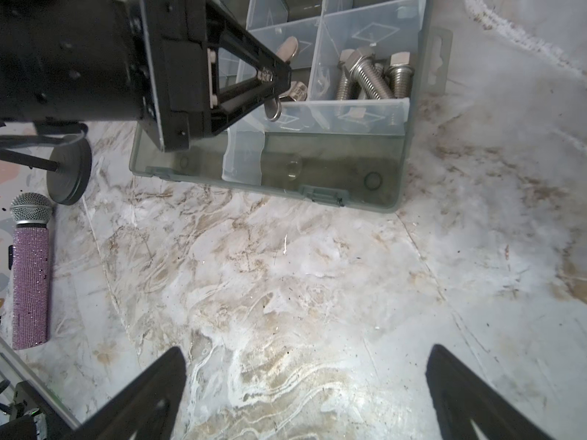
[INFO] camera range to the spot at (478, 78) (cm): 18.2
[INFO] which nearer the spot at (481, 263) vs the spot at (261, 275): spot at (481, 263)
[INFO] far object the spot at (451, 158) vs the spot at (16, 37): spot at (451, 158)
[INFO] straight-line distance the spot at (261, 275) to the spot at (16, 37) (cm): 21.0
